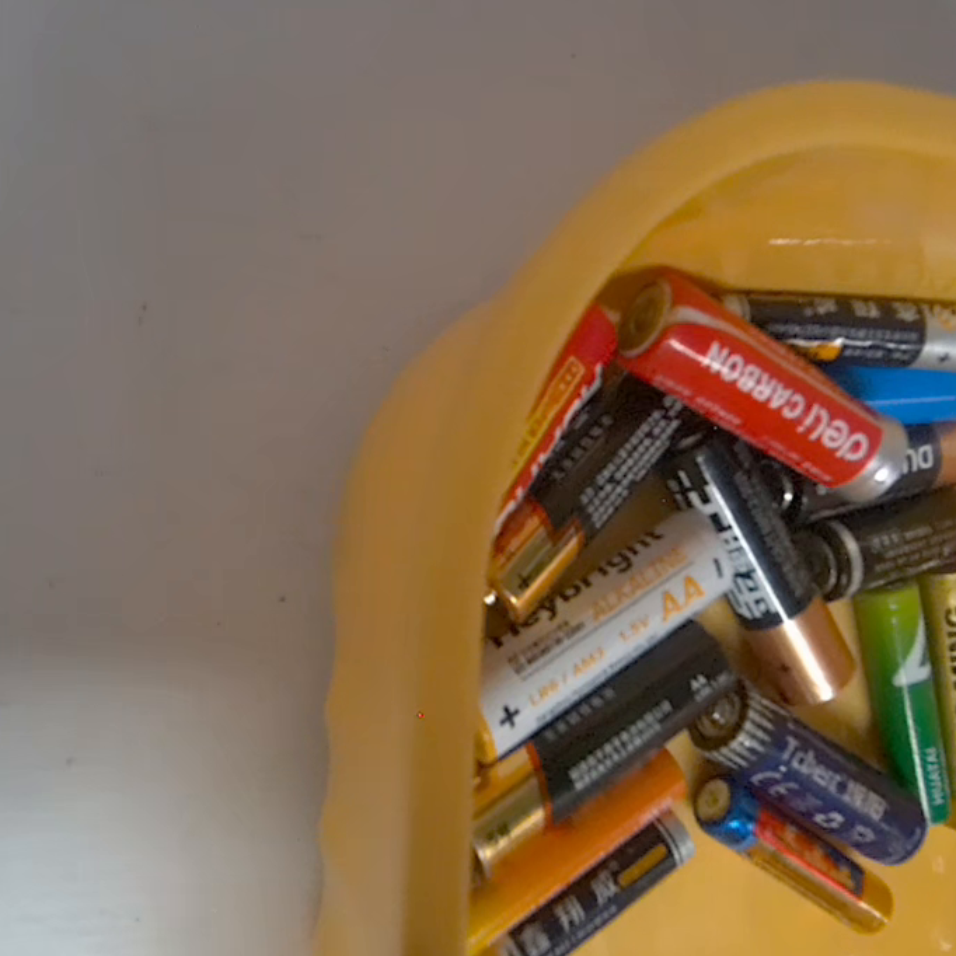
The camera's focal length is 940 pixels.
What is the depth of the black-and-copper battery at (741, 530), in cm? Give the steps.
Actual size ≈ 4.9 cm
Opposite edges: (694, 437), (827, 700)
Size in the image = √((827 - 694)² + (700 - 437)²) = 295 px
Depth = focal length × actual size / size in the image = 940 × 4.9 / 295 = 15.6 cm
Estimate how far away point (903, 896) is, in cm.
18.3
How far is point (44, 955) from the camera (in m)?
0.129
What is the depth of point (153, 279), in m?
0.125
